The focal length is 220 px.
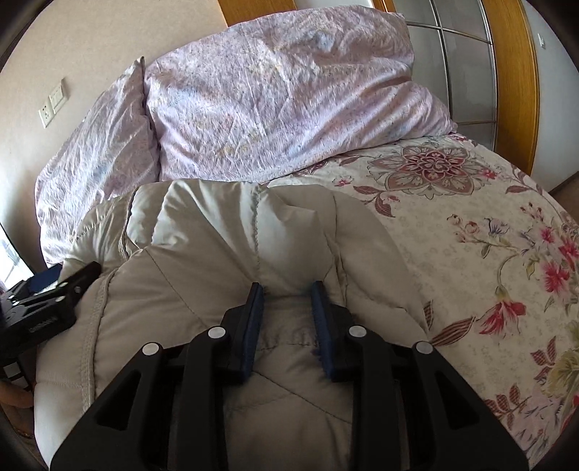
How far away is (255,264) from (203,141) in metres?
0.307

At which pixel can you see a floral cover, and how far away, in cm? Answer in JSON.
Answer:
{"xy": [470, 232], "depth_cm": 16.2}

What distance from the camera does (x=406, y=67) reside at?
0.297 metres

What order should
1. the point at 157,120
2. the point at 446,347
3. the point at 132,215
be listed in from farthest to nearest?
1. the point at 157,120
2. the point at 132,215
3. the point at 446,347

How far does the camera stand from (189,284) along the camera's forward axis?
0.381ft

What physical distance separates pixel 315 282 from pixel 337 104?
0.304 metres

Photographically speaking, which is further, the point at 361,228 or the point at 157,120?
the point at 157,120

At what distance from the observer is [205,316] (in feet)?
0.356

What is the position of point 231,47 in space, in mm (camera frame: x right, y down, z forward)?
(-102, -329, 277)

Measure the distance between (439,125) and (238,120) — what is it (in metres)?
0.365

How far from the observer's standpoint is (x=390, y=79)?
28.8 cm

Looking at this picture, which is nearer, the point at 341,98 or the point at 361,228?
the point at 361,228

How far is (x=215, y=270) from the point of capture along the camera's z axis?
0.396 feet

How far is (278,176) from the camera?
338 mm

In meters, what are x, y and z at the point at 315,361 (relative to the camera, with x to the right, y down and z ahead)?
(0.012, 0.057, 0.089)

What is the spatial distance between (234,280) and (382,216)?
0.164 meters

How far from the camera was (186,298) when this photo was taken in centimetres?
11.2

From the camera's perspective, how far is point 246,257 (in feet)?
0.403
